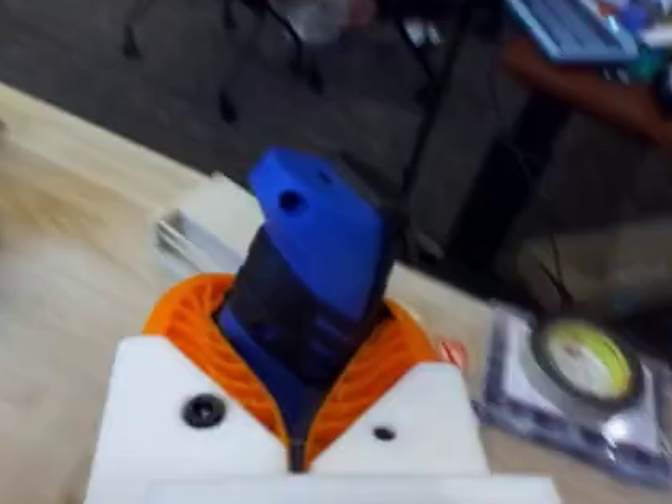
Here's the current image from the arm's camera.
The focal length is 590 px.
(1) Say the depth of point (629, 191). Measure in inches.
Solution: 97.2 in
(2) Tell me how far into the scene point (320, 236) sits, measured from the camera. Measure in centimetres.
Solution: 15.7 cm
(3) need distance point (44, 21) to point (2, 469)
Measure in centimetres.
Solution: 256.7 cm
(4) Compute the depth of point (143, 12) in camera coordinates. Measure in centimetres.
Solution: 269.5 cm
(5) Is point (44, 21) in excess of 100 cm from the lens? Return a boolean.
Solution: true
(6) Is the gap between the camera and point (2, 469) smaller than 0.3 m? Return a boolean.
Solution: false
